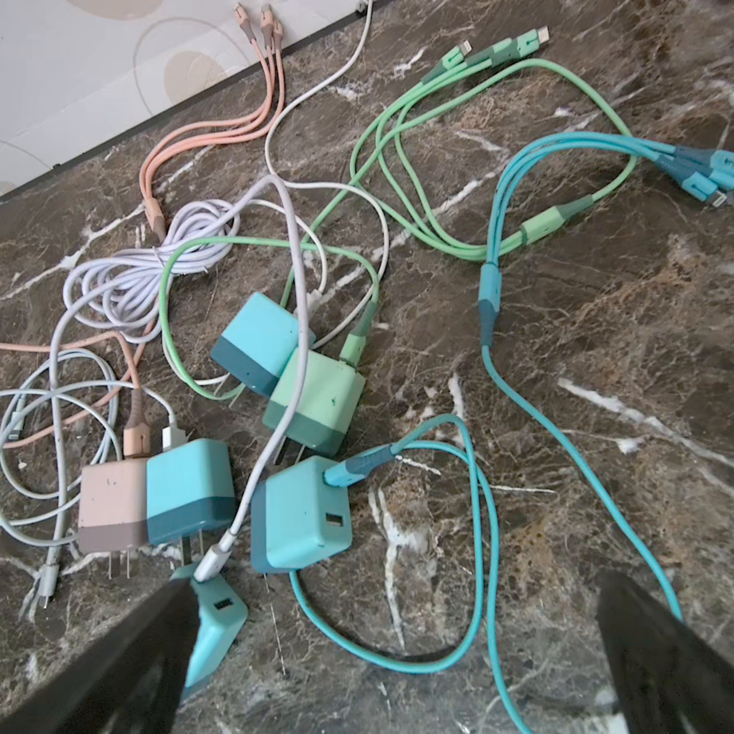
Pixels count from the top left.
How much reach is still needed along the approach axis to get level with the teal plug at (304,517)? Measure in inches.

3.0 inches

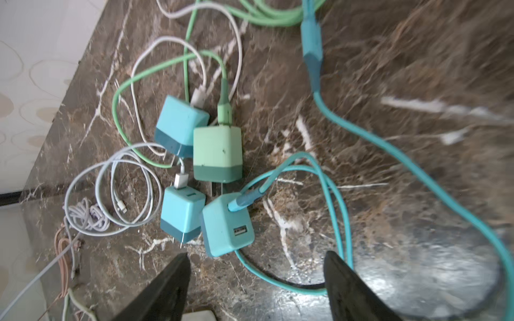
How much reach is still needed along the approach axis to get level with the teal charger at (226,225)? Measure in inches.

1.5 inches

